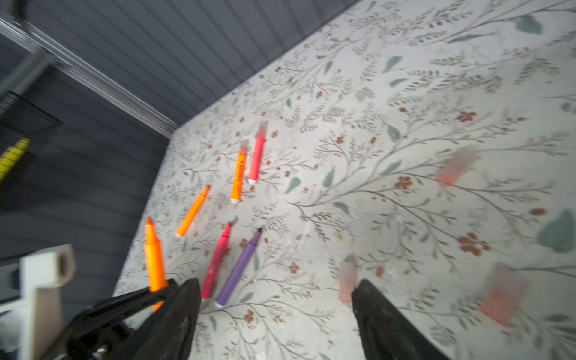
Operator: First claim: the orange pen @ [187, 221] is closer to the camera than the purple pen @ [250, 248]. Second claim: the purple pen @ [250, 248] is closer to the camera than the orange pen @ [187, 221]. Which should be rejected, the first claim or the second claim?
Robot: the first claim
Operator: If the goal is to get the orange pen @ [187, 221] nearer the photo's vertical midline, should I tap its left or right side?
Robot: left
